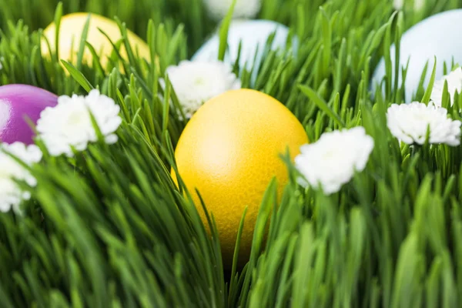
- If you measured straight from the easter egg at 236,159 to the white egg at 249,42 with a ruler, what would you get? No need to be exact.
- 4 in
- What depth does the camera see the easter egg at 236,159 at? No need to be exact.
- 9 in
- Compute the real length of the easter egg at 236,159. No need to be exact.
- 2 in
